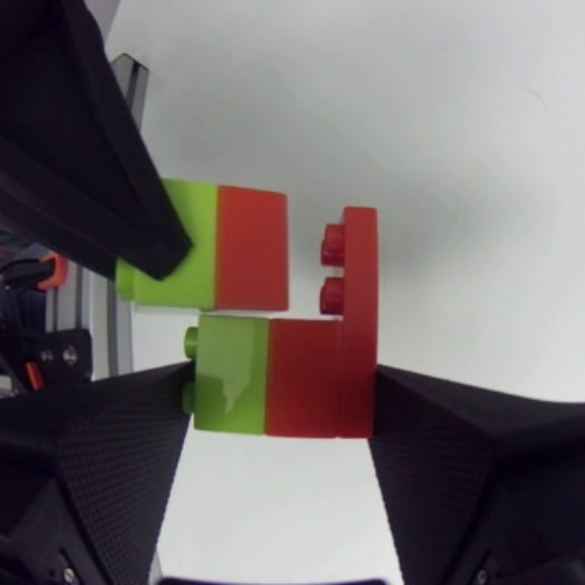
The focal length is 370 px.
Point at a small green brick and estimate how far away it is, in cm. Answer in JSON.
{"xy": [225, 400], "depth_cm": 10.7}
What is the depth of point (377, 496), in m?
0.170
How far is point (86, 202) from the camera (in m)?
0.066
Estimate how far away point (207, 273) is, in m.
0.086
